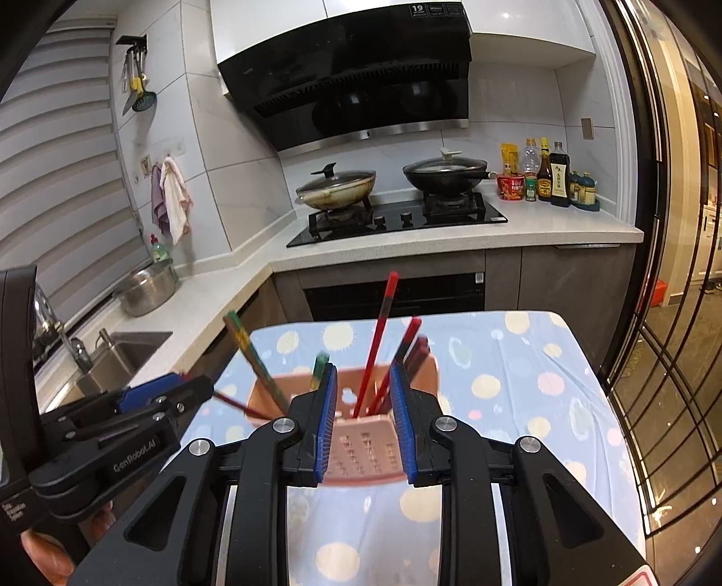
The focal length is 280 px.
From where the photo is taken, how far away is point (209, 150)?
745mm

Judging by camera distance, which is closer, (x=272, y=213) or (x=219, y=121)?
(x=219, y=121)

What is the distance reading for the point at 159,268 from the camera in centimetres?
83.2

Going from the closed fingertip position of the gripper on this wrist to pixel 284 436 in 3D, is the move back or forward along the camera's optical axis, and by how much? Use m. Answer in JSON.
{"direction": "back", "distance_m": 0.057}

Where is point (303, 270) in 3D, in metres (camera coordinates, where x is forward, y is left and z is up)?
(0.885, 0.192, 0.106)

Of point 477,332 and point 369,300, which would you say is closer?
point 477,332

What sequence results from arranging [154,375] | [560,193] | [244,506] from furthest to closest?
[560,193] > [154,375] > [244,506]

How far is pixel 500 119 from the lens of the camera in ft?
3.200

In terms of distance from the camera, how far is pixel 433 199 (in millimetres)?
988

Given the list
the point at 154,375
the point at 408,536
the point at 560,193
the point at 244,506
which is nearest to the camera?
the point at 244,506

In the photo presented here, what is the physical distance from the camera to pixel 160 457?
8.1 centimetres

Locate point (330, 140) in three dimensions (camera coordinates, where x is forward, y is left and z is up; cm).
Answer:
(111.9, 15.0, 74.0)

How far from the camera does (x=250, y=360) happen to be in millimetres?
263

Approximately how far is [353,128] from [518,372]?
1145 millimetres

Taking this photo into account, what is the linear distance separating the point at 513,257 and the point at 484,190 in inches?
22.37

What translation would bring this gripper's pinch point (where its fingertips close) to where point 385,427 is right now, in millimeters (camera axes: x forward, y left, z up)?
(92, -18, -69)

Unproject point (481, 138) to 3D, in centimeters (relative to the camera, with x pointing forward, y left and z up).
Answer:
(104.6, -54.8, 76.0)

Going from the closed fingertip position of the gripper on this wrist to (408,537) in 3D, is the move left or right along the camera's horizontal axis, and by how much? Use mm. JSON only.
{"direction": "right", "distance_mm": 48}

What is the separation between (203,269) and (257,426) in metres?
0.908

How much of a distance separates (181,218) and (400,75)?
95.8 centimetres

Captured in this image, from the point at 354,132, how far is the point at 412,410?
1272 mm

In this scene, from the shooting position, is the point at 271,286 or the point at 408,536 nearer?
the point at 408,536

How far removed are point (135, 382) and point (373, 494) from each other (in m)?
0.528

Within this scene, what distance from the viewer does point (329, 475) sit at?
0.282 metres

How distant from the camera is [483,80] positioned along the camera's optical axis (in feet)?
2.911

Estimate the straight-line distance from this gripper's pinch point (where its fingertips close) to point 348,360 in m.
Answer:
0.366

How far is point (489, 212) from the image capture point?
34.48 inches
